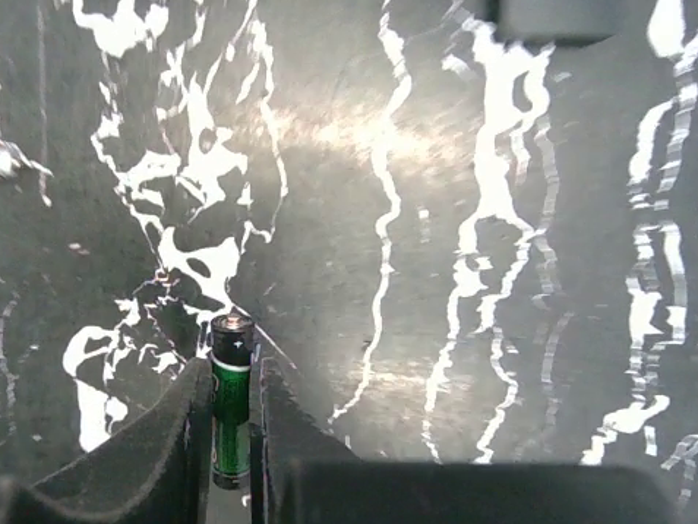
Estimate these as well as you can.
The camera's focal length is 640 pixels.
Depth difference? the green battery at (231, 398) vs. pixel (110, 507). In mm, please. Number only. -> 80
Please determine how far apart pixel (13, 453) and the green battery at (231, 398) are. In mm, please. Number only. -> 123
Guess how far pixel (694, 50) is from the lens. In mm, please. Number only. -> 233
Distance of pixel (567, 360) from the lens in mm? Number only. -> 239
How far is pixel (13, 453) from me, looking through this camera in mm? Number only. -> 211
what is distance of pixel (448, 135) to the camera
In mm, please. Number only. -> 223
